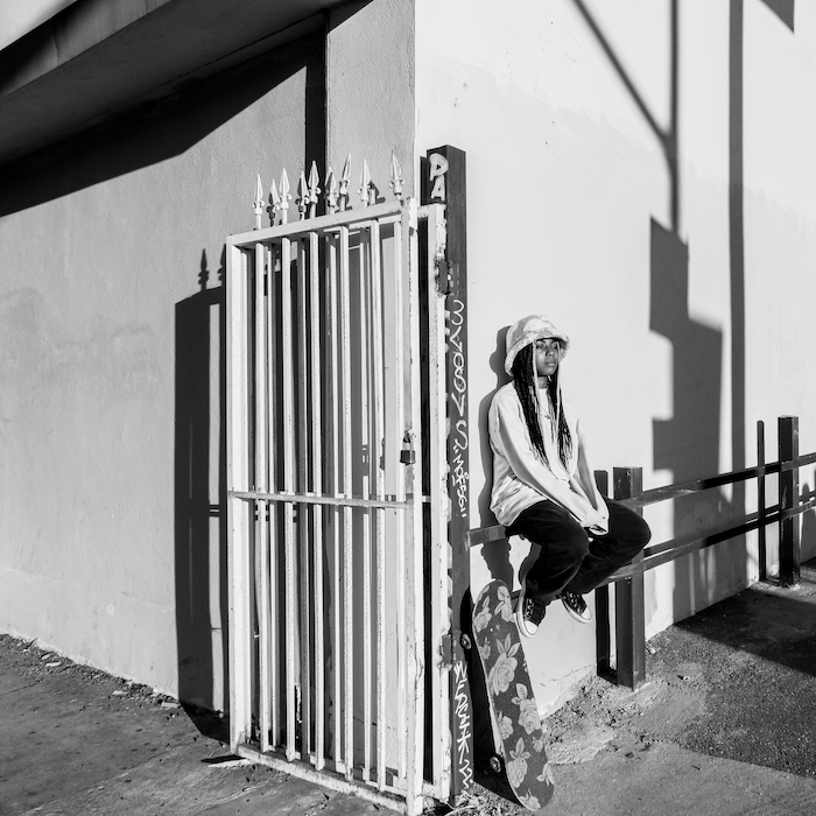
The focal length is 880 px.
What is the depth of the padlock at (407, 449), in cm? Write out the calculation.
Edges: (406, 429), (408, 465)
Actual size: about 13.9 cm
Size in pixels = sqrt((408 - 406)^2 + (465 - 429)^2) = 36 px
Depth = focal length * actual size / size in pixels = 880 * 13.9 / 36 = 339.8 cm
